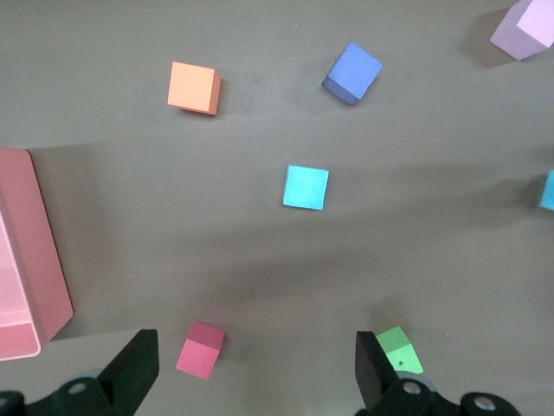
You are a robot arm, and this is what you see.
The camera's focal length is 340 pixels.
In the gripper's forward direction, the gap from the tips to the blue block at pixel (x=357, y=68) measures 33.3 centimeters.
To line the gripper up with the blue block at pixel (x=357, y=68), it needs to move 12.0 centimeters right.
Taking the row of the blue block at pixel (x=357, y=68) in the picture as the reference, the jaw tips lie below it.
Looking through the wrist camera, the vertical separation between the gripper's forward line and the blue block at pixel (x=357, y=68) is 23.7 centimeters up.
